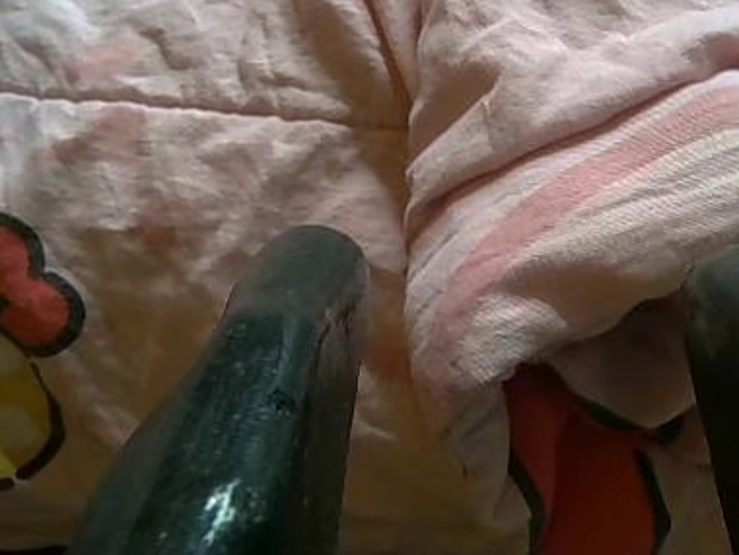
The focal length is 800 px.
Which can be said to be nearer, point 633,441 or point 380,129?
point 633,441

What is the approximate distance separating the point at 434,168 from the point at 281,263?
0.080m

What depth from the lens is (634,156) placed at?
146 mm

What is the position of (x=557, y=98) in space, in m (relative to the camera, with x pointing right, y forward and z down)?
(0.039, 0.159, -0.037)

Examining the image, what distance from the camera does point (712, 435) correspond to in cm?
9.3

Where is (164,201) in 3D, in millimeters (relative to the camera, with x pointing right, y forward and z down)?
(-57, 228, -22)

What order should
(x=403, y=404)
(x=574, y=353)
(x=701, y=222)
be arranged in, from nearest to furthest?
(x=701, y=222) → (x=574, y=353) → (x=403, y=404)

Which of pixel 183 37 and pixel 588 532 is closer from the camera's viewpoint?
pixel 588 532

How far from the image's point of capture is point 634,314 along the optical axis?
6.19 inches

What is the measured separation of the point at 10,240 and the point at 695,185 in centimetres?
19.2

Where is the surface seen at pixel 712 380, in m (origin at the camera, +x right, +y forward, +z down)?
(0.041, 0.091, 0.013)

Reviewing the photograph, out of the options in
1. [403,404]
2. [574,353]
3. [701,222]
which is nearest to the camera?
[701,222]

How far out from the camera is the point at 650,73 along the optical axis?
6.11 inches

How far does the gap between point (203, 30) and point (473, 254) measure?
0.131 meters

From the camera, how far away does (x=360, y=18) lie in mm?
214

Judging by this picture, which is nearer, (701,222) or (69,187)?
(701,222)

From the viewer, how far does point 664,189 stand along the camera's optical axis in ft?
0.458

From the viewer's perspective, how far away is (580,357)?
0.532 feet

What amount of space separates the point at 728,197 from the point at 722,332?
0.057 meters

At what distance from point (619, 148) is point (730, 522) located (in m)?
0.082

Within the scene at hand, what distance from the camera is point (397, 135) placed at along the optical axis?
0.214 m

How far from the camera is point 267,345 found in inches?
2.83
